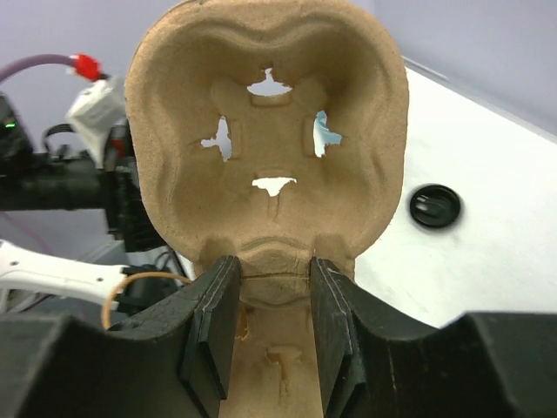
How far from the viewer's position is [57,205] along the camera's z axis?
0.327 meters

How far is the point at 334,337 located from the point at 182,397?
41 mm

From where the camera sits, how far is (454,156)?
2.172 feet

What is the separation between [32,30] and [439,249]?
75.7cm

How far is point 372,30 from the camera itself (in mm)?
113

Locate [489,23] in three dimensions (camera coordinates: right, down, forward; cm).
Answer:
(38.7, -33.6, 61.6)

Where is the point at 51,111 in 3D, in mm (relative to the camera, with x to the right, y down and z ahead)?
(-430, -185, 648)

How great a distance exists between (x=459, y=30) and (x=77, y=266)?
83.4 cm

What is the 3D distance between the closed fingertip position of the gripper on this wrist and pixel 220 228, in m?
0.025

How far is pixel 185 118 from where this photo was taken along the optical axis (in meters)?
0.141

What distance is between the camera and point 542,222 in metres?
0.544

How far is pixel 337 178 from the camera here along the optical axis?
6.22 inches

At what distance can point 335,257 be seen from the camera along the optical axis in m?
0.147

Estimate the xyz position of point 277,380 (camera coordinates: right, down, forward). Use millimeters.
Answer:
(0, 99, 196)

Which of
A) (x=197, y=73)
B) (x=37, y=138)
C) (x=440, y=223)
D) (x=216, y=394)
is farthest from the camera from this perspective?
(x=37, y=138)

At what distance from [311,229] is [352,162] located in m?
0.034

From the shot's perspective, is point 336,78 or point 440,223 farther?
point 440,223

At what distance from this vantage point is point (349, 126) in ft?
0.454

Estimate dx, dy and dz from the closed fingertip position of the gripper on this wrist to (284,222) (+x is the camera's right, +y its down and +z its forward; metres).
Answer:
(0.006, -0.012, 0.001)

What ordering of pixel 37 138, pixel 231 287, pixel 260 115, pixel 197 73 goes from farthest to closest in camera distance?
pixel 37 138
pixel 260 115
pixel 197 73
pixel 231 287

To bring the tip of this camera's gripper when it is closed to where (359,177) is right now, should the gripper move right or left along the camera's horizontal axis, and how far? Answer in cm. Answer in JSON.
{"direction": "right", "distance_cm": 3.6}

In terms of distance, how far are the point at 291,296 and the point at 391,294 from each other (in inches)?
18.30

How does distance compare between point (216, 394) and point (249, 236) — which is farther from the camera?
point (249, 236)

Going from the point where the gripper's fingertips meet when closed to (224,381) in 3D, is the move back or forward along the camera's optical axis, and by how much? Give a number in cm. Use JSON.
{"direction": "back", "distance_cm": 4.3}

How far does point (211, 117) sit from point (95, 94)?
17.2 cm

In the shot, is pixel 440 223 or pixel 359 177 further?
pixel 440 223

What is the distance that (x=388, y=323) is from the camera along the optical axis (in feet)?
0.248
